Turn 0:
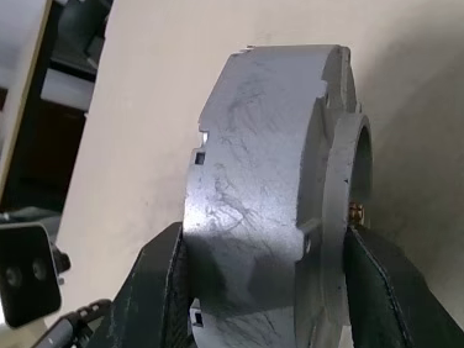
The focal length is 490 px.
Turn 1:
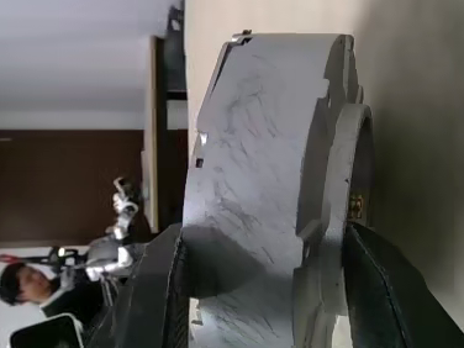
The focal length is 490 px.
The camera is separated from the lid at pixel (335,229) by ten centimetres.
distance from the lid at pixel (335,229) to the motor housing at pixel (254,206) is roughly two centimetres
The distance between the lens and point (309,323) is ten centimetres.
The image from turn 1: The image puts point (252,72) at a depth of ten centimetres.
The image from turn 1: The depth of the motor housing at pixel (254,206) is nine centimetres.
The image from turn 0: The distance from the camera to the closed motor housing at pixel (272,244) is nine centimetres.
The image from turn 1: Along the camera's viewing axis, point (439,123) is twelve centimetres out.
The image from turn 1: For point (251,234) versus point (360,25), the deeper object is point (360,25).
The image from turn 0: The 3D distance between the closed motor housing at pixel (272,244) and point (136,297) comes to three centimetres.
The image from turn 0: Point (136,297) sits seven centimetres from the camera.
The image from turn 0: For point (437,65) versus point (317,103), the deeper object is point (437,65).
